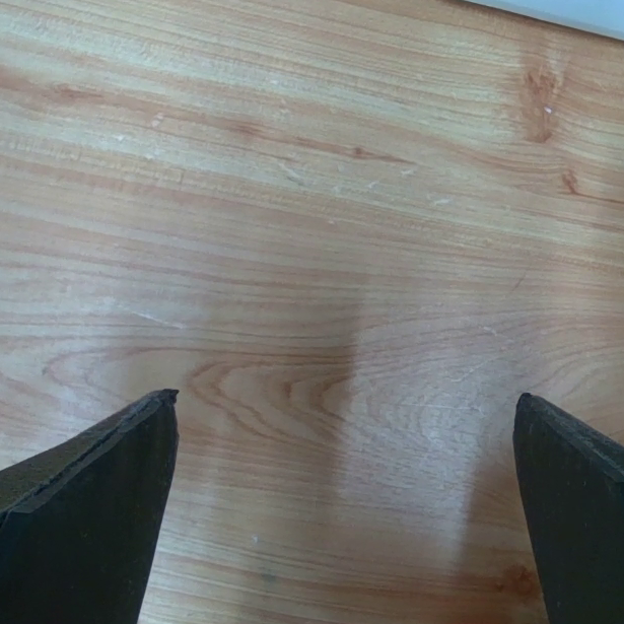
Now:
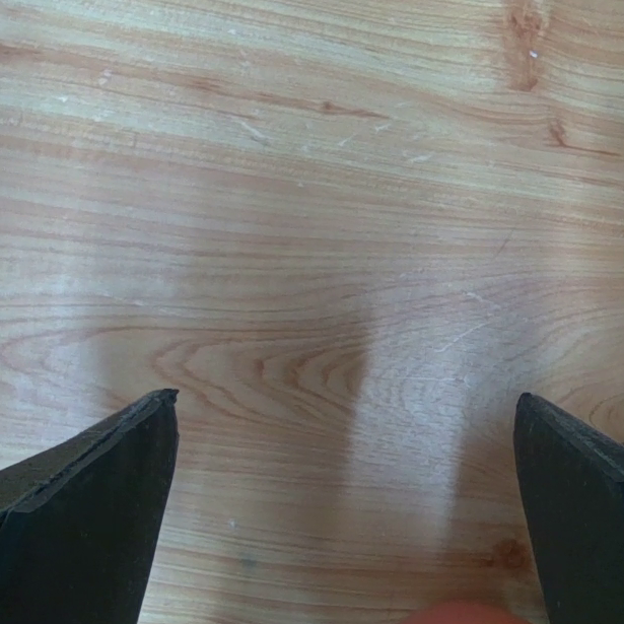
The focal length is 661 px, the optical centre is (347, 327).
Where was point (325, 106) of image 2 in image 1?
[356, 151]
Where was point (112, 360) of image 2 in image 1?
[150, 378]
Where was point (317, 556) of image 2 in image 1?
[334, 574]
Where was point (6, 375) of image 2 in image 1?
[52, 389]
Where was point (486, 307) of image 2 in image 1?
[501, 341]
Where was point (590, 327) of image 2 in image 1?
[598, 363]
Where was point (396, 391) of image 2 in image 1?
[414, 417]
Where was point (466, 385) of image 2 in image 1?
[480, 414]
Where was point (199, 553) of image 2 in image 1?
[222, 566]
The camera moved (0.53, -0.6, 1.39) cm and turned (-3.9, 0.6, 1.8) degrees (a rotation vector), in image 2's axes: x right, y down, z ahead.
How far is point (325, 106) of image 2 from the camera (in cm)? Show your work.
Match in image 1: (356, 151)
Lens distortion: small
Corrected for the turn = (356, 151) rotated by (3.9, -0.6, -1.8) degrees = (343, 102)
Shift in x = 343 - 325 = 18 px
Pixels from centre = 343 - 347 = -4 px
Depth = (focal length * move right - pixels from centre * move ahead) / shift = (661 * 0.53 - (-4) * 1.39) / 18 = (350.33 - (-5.56)) / 18 = 355.89 / 18 = 19.8 cm
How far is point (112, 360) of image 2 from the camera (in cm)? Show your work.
Match in image 1: (150, 378)
Lens distortion: small
Corrected for the turn = (150, 378) rotated by (3.9, -0.6, -1.8) degrees = (144, 339)
Shift in x = 144 - 112 = 32 px
Pixels from centre = 144 - 347 = -203 px
Depth = (focal length * move right - pixels from centre * move ahead) / shift = (661 * 0.53 - (-203) * 1.39) / 32 = (350.33 - (-282.17)) / 32 = 632.5 / 32 = 19.8 cm
